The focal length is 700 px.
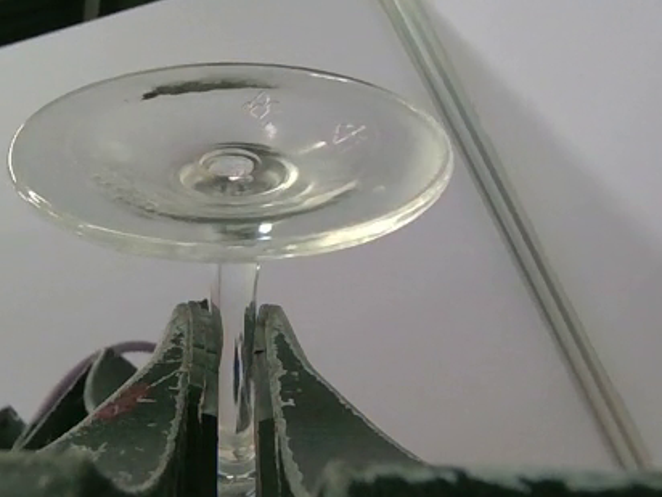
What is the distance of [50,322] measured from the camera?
2.427 feet

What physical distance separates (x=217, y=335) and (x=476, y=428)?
2.662ft

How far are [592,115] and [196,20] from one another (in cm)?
48.5

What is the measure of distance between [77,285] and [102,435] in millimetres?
727

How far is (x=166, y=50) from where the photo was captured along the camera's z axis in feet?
2.777

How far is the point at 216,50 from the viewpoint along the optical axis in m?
0.868

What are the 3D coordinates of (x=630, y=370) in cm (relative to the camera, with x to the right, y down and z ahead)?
(36.4, 14.9, 89.8)

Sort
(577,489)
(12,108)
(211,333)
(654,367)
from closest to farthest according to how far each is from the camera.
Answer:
(577,489)
(211,333)
(12,108)
(654,367)

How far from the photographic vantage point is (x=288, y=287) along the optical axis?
83.8 centimetres

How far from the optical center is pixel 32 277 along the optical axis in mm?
743

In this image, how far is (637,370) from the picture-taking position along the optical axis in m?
0.888

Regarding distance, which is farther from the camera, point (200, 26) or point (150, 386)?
point (200, 26)

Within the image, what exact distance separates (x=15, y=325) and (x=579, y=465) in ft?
2.318

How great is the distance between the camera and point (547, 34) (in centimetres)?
79.1

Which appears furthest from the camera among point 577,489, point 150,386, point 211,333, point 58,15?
point 58,15

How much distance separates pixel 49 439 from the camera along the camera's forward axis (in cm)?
31.3

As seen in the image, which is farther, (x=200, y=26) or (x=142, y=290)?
(x=200, y=26)

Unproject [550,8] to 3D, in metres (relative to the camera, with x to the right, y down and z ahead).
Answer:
(0.236, -0.261, 0.773)

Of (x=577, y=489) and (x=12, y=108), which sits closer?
(x=577, y=489)

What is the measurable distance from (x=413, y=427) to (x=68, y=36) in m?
0.631

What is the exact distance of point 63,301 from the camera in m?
0.749

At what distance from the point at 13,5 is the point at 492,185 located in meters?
2.256

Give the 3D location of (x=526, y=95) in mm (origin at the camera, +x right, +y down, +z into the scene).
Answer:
(231, -184, 855)
